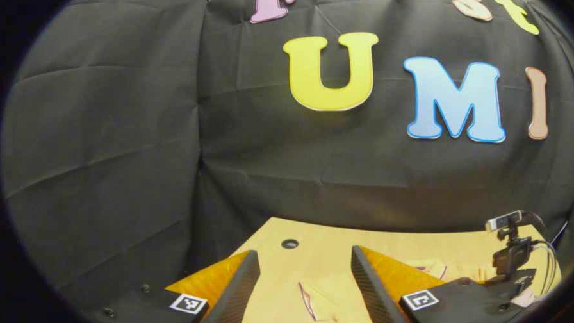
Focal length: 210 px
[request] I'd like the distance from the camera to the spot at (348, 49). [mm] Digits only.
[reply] 361
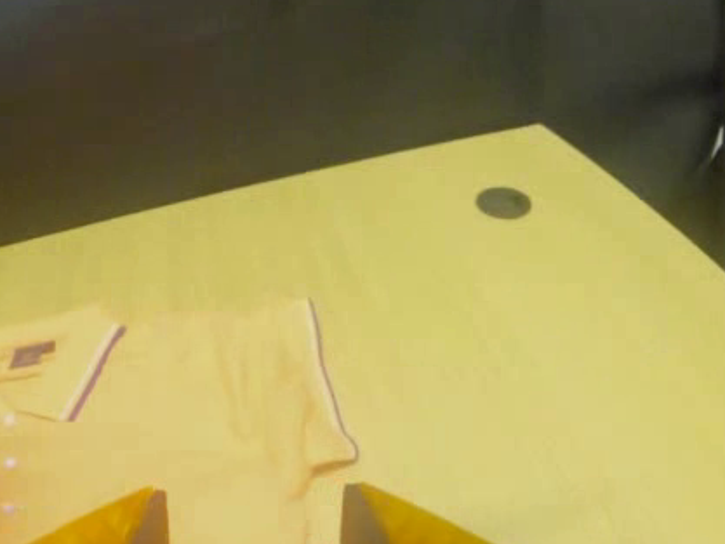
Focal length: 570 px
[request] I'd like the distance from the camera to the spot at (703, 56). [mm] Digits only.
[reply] 680
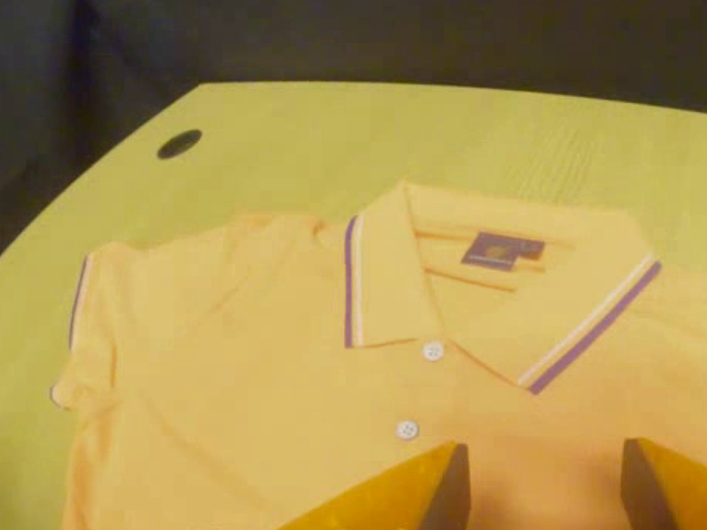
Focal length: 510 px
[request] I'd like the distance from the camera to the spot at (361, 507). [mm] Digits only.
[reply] 116
